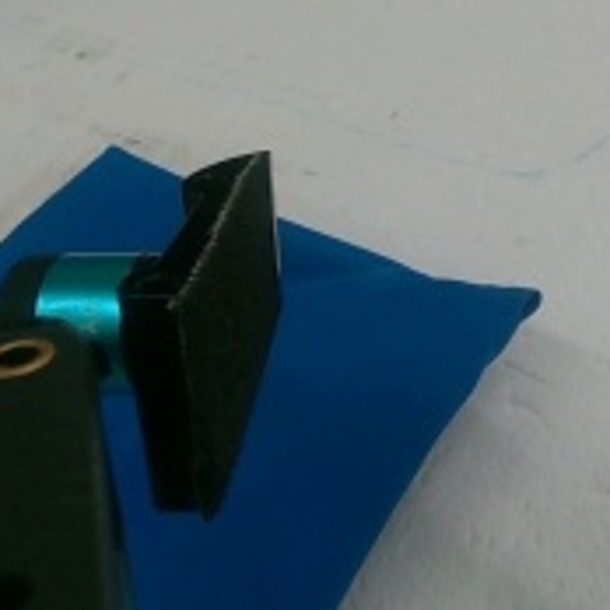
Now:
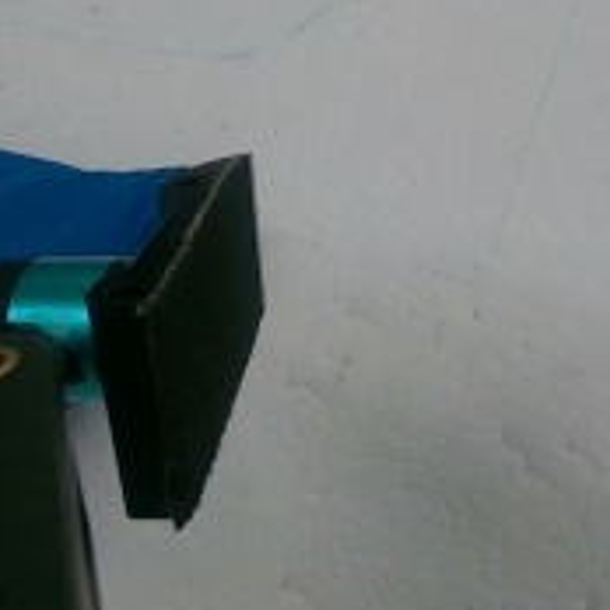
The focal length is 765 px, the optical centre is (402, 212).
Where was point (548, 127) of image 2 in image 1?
out of view
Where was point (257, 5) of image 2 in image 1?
[542, 129]
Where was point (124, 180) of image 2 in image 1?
[446, 282]
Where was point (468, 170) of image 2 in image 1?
out of view
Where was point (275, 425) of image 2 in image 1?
[584, 526]
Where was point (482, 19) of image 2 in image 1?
out of view
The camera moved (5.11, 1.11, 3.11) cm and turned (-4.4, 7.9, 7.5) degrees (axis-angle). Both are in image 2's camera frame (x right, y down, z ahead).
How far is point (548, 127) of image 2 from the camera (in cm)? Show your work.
Match in image 1: out of view, so can't triangulate
Estimated depth: about 19.3 cm
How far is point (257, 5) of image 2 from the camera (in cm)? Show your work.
Match in image 1: (542, 129)
Lens distortion: small
With the camera's turn undone = (542, 129) rotated by (4.4, -7.9, -7.5) degrees = (421, 60)
Shift in x = 421 - 257 = 164 px
Pixels from centre = 421 - 402 = 19 px
Depth = (focal length * move right - pixels from centre * move ahead) / shift = (765 * 5.11 - 19 * 3.11) / 164 = (3909.15 - 59.09) / 164 = 3850.06 / 164 = 23.5 cm
